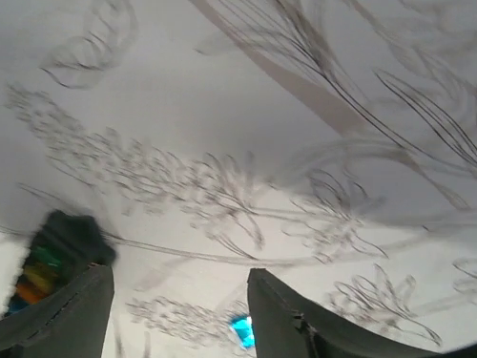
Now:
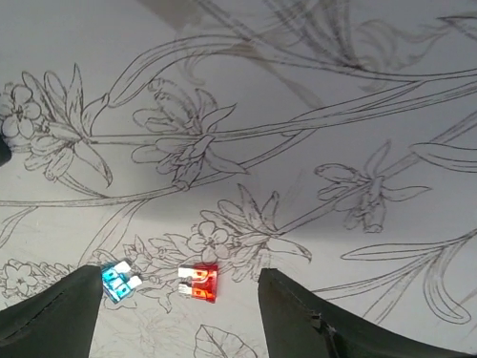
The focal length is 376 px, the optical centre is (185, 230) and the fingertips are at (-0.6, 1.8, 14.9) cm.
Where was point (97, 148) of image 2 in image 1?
[255, 218]
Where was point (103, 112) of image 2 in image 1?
[266, 191]
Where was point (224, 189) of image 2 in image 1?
[361, 267]
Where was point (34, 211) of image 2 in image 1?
[191, 261]
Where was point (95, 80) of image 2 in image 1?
[266, 166]
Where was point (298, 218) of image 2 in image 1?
[430, 303]
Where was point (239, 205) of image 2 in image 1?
[374, 283]
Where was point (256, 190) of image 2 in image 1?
[392, 272]
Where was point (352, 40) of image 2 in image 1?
out of view
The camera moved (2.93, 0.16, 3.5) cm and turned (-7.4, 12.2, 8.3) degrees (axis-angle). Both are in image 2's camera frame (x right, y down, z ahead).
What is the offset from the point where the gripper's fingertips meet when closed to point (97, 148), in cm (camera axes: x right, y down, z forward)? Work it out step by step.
Match in image 1: (255, 218)
Lens distortion: small
Corrected for the turn = (255, 218) rotated by (7.4, -12.2, -8.3) degrees = (169, 165)
Disparity in x = 169 − 97 = 72 px
Pixels from centre = 169 − 185 = -16 px
Depth = (focal length × move right − pixels from centre × move ahead) ÷ disparity = (376 × 2.93 − (-16) × 3.5) ÷ 72 = (1101.68 − (-56)) ÷ 72 = 1157.68 ÷ 72 = 16.1 cm
Right of the camera = (x − centre x) × depth ÷ focal length = (97 − 185) × 16.1 ÷ 376 = -3.8 cm
Down from the camera = (y − centre y) × depth ÷ focal length = (148 − 230) × 16.1 ÷ 376 = -3.5 cm
Offset = (right, down, depth) − fingertips = (-3.8, -3.5, 16.1) − (-0.6, 1.8, 14.9) = (-3.2, -5.3, 1.2) cm
Between the fingers? no
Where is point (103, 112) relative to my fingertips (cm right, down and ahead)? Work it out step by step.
Match in image 1: (266, 191)
Lens distortion: small
Corrected for the turn = (266, 191) rotated by (7.4, -12.2, -8.3) degrees = (176, 137)
Disparity in x = 176 − 103 = 73 px
Pixels from centre = 176 − 185 = -9 px
Depth = (focal length × move right − pixels from centre × move ahead) ÷ disparity = (376 × 2.93 − (-9) × 3.5) ÷ 73 = (1101.68 − (-31.5)) ÷ 73 = 1133.18 ÷ 73 = 15.5 cm
Right of the camera = (x − centre x) × depth ÷ focal length = (103 − 185) × 15.5 ÷ 376 = -3.4 cm
Down from the camera = (y − centre y) × depth ÷ focal length = (112 − 230) × 15.5 ÷ 376 = -4.9 cm
Offset = (right, down, depth) − fingertips = (-3.4, -4.9, 15.5) − (-0.6, 1.8, 14.9) = (-2.8, -6.7, 0.6) cm
Between the fingers? no
